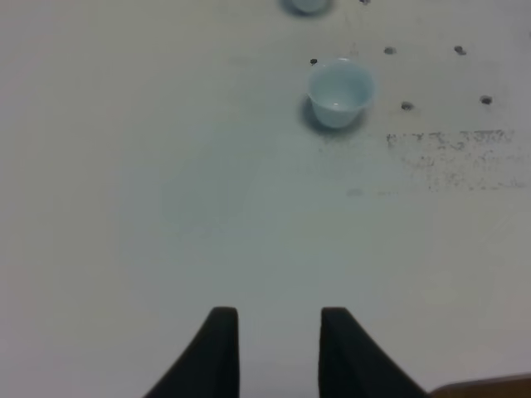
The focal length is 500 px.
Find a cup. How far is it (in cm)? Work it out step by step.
Pixel: (340, 84)
Edges: (341, 58), (341, 127)
Size in the image = 127 - 58 = 69 px
Actual size ≈ 5.7 cm
Depth = focal length * actual size / size in the image = 500 * 5.7 / 69 = 41.3 cm
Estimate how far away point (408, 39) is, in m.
0.488
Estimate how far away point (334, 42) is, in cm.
48.4
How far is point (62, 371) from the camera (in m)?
0.321
